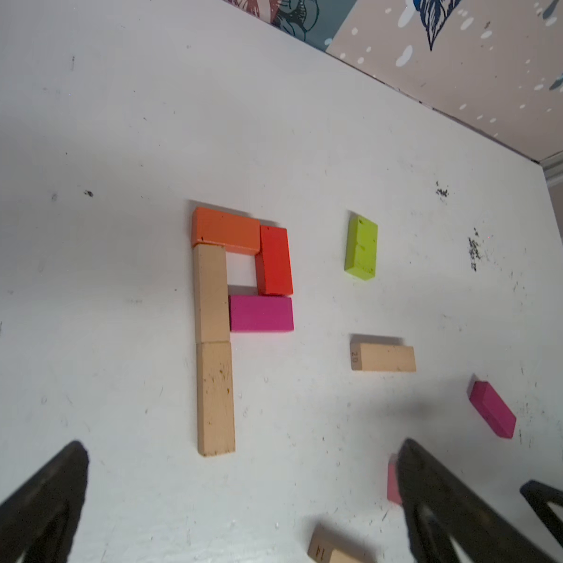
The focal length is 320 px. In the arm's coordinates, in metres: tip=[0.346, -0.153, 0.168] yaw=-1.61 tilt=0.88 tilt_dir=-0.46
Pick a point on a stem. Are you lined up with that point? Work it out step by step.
Stem: pixel (212, 312)
Where the gripper would land if lowered straight down: (145, 413)
Error right in the picture ≈ 0.043 m
Error up in the picture ≈ 0.070 m
Picture right, in the arm's axes = (cos(yaw), sin(yaw)) = (cos(-1.61), sin(-1.61)) = (-0.039, -0.999)
Picture up, in the arm's axes = (-sin(yaw), cos(yaw)) = (0.999, -0.039)
Move = error right × picture right + error up × picture up = 0.043 × (-0.039, -0.999) + 0.070 × (0.999, -0.039) = (0.068, -0.046) m
Goal = tip + move = (0.346, -0.153) + (0.068, -0.046) = (0.414, -0.199) m
Distance to move = √(0.068² + (-0.046)²) = 0.082 m
Lined up (within 0.02 m)? 0.082 ≥ 0.02, so no
